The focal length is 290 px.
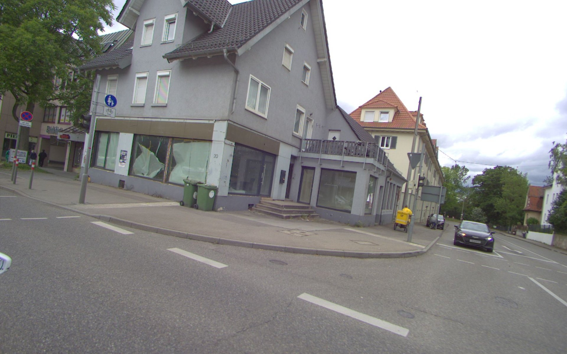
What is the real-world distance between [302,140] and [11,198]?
12.8 metres

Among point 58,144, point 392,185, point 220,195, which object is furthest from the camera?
point 58,144

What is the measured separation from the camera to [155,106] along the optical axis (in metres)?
14.3

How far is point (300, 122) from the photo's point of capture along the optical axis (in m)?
17.3

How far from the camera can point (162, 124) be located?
13.9m

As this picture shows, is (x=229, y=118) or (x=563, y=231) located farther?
(x=563, y=231)

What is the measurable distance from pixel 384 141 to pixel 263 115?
23987 mm

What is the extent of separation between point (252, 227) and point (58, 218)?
15.9 feet

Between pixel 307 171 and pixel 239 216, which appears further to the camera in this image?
pixel 307 171

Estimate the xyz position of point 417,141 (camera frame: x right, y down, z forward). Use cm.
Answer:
(1339, -423, 2944)

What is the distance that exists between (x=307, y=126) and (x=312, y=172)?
3.16 meters

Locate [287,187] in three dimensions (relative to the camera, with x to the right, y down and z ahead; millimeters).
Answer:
(160, 175, 18956)

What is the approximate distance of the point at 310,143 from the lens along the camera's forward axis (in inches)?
665

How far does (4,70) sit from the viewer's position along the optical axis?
16756 mm

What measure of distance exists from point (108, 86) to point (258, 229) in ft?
46.6

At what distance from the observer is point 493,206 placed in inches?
3127

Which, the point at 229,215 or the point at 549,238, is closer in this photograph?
the point at 229,215

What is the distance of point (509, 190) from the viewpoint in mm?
65586

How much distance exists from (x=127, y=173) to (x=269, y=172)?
290 inches

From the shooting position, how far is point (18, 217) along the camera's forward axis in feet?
21.8

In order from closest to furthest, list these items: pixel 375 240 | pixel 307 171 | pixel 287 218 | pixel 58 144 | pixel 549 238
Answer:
pixel 375 240 → pixel 287 218 → pixel 307 171 → pixel 58 144 → pixel 549 238

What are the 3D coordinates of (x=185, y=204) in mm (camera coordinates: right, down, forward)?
(-4001, 764, 11768)

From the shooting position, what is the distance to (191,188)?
38.1ft
